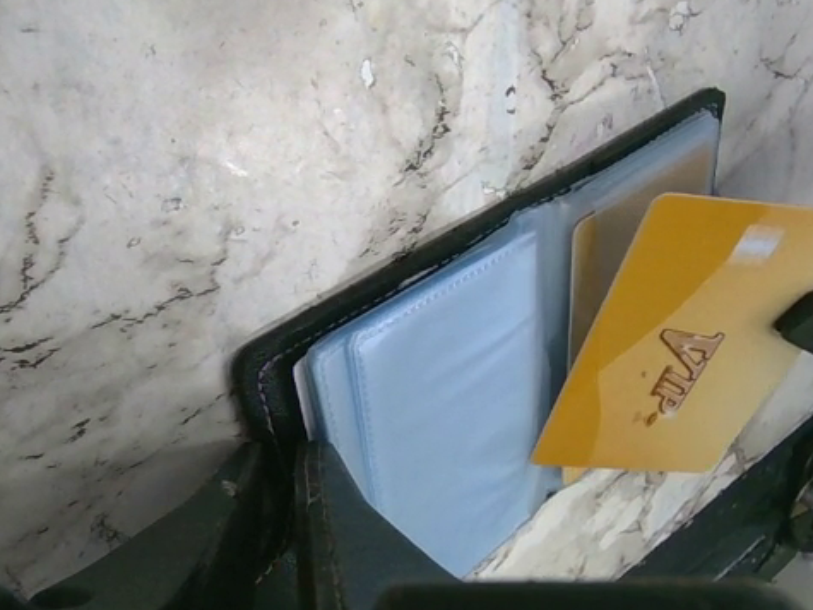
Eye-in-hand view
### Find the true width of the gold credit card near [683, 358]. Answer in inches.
It measures about 3.3 in.

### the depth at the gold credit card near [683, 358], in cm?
18.0 cm, roughly.

